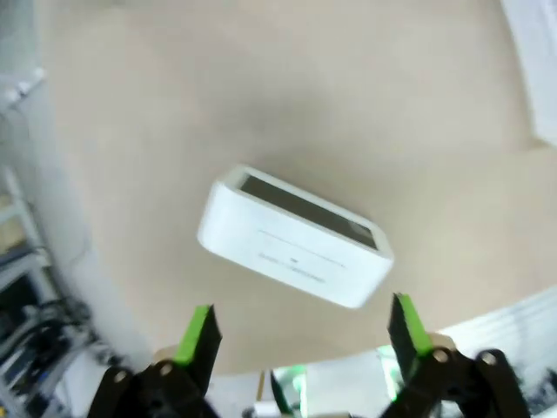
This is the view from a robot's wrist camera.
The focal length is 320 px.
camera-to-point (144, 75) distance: 0.245 meters
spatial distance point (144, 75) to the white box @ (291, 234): 0.192 meters
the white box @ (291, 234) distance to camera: 0.203 meters
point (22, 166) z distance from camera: 1.158 meters
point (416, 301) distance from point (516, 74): 0.248 meters
